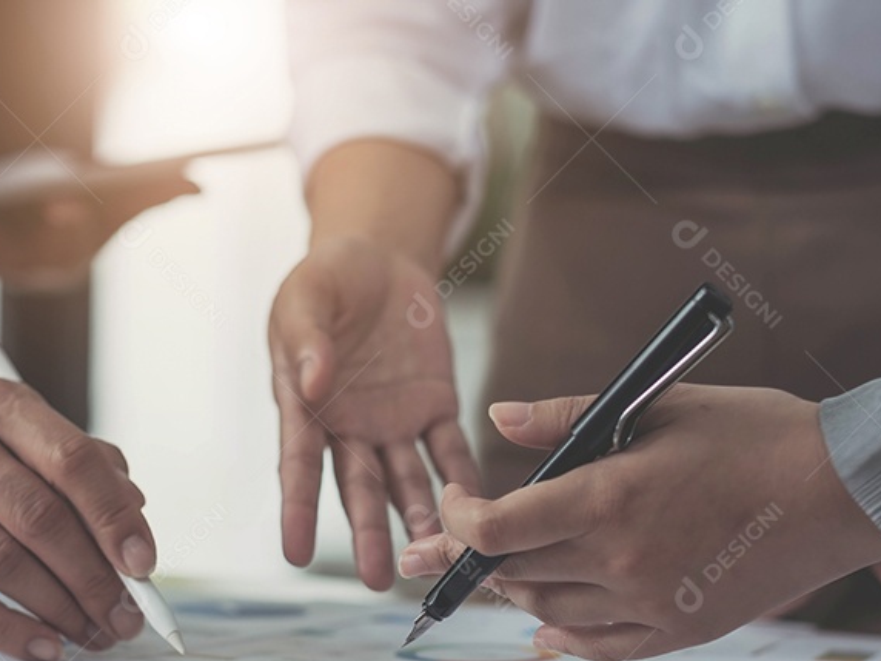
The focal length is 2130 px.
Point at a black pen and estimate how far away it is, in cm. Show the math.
Position in the image: (599, 430)
Edges: (402, 643), (726, 296)
Size in pixels = √((726 − 402)² + (643 − 296)²) = 475 px
Real size ≈ 14.9 cm
Depth = focal length × real size / size in pixels = 2130 × 14.9 / 475 = 66.8 cm
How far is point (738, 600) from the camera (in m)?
0.69
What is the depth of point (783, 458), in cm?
66.9
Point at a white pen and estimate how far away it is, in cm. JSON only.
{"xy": [131, 584], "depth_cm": 79.7}
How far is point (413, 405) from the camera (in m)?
0.96
